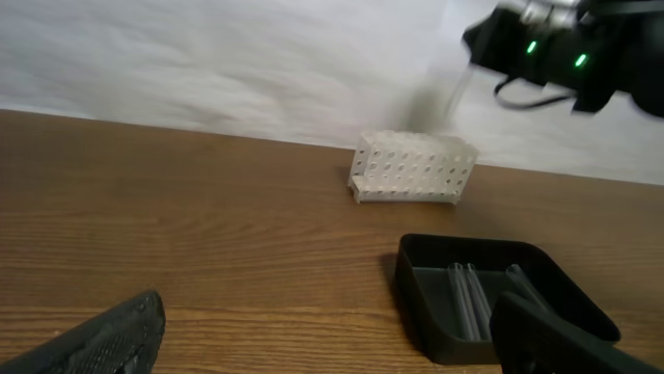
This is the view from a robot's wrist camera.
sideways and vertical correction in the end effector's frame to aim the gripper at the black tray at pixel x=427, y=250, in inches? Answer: 4.0 inches to the right and 6.3 inches down
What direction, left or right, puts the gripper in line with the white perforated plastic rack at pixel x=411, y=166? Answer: right
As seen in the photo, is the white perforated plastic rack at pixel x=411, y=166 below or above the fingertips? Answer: above
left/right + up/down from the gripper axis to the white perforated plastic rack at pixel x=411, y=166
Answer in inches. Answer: 4.0 inches to the right and 4.7 inches down
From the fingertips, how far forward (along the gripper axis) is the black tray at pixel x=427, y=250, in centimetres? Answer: 24.4 centimetres
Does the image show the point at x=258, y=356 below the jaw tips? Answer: yes
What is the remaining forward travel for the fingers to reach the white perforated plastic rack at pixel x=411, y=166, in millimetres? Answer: 391 millimetres
